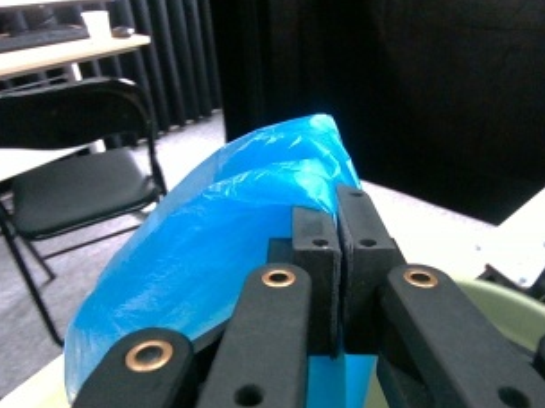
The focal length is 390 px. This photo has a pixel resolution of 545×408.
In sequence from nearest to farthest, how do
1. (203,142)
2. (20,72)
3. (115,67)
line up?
(20,72), (115,67), (203,142)

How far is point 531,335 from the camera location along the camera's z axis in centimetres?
27.1

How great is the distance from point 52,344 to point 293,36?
1311 millimetres

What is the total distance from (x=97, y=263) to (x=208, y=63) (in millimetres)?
1602

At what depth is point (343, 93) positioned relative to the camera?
57.75 inches

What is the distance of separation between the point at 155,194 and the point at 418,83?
0.913 metres

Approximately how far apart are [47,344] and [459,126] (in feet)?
4.872

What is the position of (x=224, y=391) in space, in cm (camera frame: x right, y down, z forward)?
(-0.6, 2.3, 4.8)

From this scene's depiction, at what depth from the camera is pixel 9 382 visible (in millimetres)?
1137

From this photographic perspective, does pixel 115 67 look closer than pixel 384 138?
No

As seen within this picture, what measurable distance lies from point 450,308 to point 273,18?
1.514 metres

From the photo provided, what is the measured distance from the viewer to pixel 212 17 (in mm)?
1334

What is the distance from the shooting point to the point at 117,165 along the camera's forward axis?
4.148 feet

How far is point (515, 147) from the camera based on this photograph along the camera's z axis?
1.165 m

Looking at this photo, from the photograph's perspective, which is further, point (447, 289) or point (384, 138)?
point (384, 138)

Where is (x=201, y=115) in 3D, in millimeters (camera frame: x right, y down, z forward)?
(-486, -614, 2720)

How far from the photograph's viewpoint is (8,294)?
4.703ft

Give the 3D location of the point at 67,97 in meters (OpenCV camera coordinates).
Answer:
(-0.452, -0.236, 0.876)

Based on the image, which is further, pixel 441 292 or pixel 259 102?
pixel 259 102

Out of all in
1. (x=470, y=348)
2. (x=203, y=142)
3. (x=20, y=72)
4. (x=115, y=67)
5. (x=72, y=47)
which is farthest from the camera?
(x=203, y=142)

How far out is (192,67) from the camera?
251.5 centimetres

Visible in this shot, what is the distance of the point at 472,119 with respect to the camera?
121.0cm

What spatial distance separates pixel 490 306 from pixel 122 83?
0.890 m
